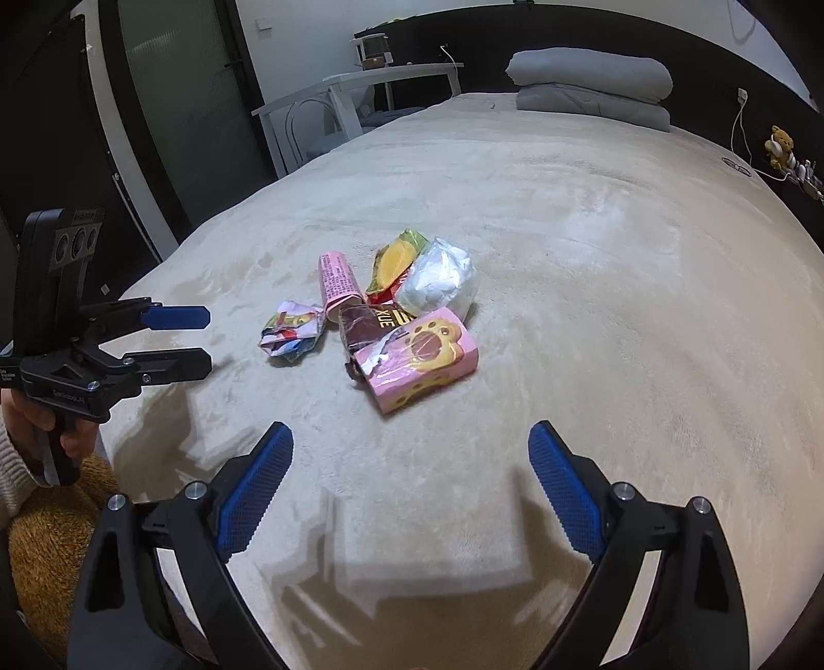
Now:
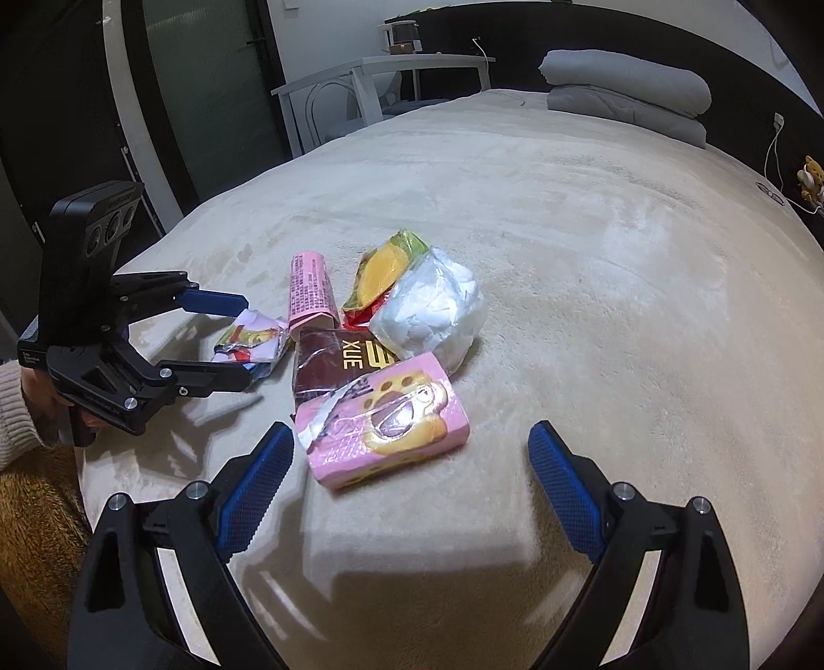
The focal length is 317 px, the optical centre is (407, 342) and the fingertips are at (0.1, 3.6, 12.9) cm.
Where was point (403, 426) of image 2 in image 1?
[434, 352]
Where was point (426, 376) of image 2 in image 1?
[445, 320]
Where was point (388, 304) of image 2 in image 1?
[409, 279]
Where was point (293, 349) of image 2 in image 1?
[332, 325]
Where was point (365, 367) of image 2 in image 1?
[397, 325]
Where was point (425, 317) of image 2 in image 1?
[437, 284]
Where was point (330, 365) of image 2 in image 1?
[371, 326]
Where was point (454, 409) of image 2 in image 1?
[467, 338]
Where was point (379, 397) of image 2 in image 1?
[414, 336]
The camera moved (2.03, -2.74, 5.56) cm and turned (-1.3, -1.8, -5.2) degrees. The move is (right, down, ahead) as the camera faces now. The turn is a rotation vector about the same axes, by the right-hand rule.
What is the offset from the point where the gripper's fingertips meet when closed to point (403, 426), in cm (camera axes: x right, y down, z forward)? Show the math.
Match in image 1: (434, 352)
Lens distortion: small
Without the rotation = (434, 352) rotated by (1.3, 1.8, 5.2) degrees = (443, 348)
Disparity in y = 348 - 426 = -78 px
Pixels from centre = 348 - 342 = 6 px
Depth = (focal length * move down - pixels from centre * move ahead) / disparity = (317 * (-2.74) - 6 * 5.56) / (-78) = (-868.58 - 33.36) / (-78) = -901.94 / (-78) = 11.6 cm
Right of the camera = (x - centre x) * depth / focal length = (403 - 407) * 11.6 / 317 = -0.1 cm
Down from the camera = (y - centre y) * depth / focal length = (426 - 342) * 11.6 / 317 = 3.1 cm
From the fingertips = (right, down, depth) - fingertips = (-0.1, 3.1, 11.6) - (0.1, 3.6, 12.9) = (-0.2, -0.5, -1.3) cm
Between the fingers? yes
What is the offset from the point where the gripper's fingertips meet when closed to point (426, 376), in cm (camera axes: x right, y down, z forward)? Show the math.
Match in image 1: (445, 320)
Lens distortion: small
Without the rotation = (445, 320) rotated by (1.3, 1.8, 5.2) degrees = (457, 317)
Disparity in y = 317 - 376 = -59 px
Pixels from centre = 317 - 342 = -25 px
Depth = (focal length * move down - pixels from centre * move ahead) / disparity = (317 * (-2.74) - (-25) * 5.56) / (-59) = (-868.58 - (-139)) / (-59) = -729.58 / (-59) = 12.4 cm
Right of the camera = (x - centre x) * depth / focal length = (426 - 407) * 12.4 / 317 = 0.7 cm
Down from the camera = (y - centre y) * depth / focal length = (376 - 342) * 12.4 / 317 = 1.3 cm
From the fingertips = (right, down, depth) - fingertips = (0.7, 1.3, 12.4) - (0.1, 3.6, 12.9) = (0.6, -2.3, -0.5) cm
Between the fingers? no
